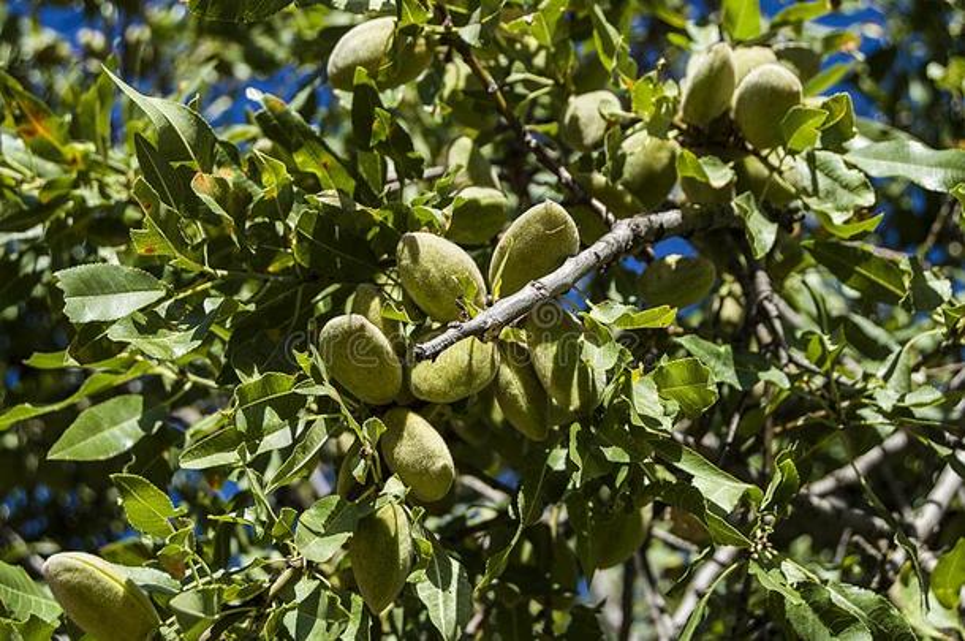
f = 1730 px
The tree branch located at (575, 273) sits 57cm from the camera.
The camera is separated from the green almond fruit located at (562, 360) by 57cm.
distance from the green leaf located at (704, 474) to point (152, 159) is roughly 22cm
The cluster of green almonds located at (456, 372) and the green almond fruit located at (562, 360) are 4cm apart.
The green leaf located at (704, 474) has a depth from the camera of 58cm.
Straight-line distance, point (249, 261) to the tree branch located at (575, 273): 13cm.
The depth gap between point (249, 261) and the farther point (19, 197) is 13cm.
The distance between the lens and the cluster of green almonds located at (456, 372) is 56cm.
